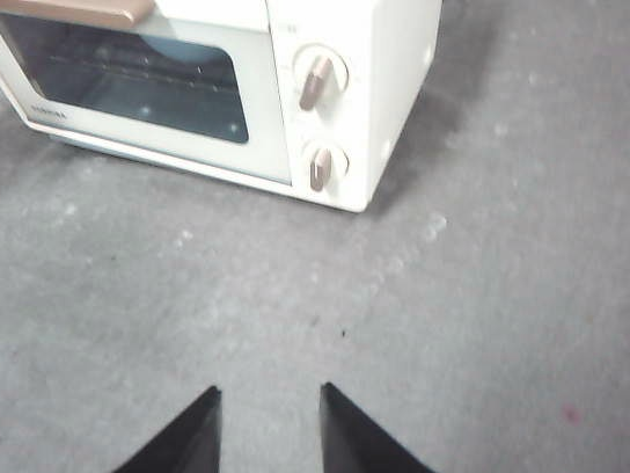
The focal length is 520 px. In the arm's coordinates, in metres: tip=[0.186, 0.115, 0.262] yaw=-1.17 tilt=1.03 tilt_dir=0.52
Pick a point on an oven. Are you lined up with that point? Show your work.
Oven: at (236, 81)
Spot straight below the gripper: below the image
Error right in the image ≈ -0.042 m
Error up in the image ≈ 0.283 m
Image right, in the arm's axes = (cos(yaw), sin(yaw)) = (cos(-1.17), sin(-1.17)) = (0.390, -0.921)
Image up, in the arm's axes = (-sin(yaw), cos(yaw)) = (0.921, 0.390)
Move = error right × image right + error up × image up = -0.042 × (0.390, -0.921) + 0.283 × (0.921, 0.390) = (0.244, 0.149) m
New position = tip + move = (0.186, 0.115) + (0.244, 0.149) = (0.430, 0.264) m
Length of the move = √(0.244² + 0.149²) = 0.286 m
Lined up (within 0.02 m)? 0.286 ≥ 0.02, so no
